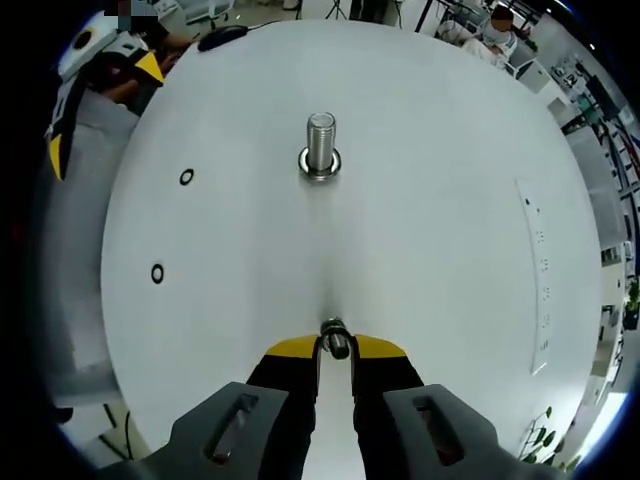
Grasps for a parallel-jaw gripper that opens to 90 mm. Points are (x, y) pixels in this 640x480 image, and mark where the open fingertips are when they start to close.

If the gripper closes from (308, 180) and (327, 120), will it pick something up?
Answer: Yes

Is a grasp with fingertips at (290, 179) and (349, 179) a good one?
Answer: No

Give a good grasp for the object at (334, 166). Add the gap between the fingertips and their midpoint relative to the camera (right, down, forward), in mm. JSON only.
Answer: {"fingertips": [[293, 147], [347, 148]], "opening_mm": 41, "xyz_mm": [-5, -72, 146]}

